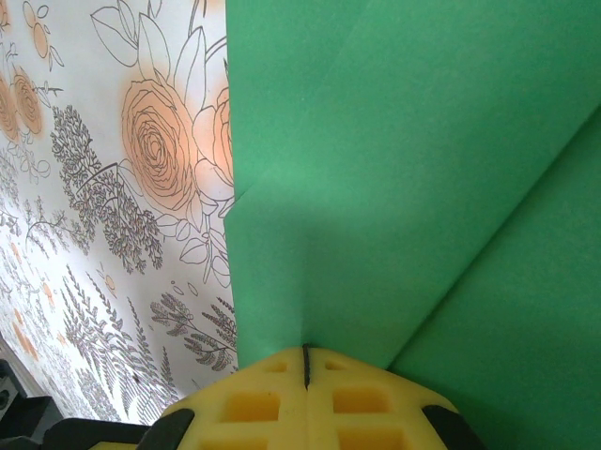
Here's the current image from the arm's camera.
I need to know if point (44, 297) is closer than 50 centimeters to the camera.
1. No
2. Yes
2. Yes
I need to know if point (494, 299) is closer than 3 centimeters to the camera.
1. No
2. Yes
1. No
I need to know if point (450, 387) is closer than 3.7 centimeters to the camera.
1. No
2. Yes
1. No
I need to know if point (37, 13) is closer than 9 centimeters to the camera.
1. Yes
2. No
2. No
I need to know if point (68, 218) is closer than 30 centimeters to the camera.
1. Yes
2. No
1. Yes
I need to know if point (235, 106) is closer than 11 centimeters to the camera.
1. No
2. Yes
2. Yes
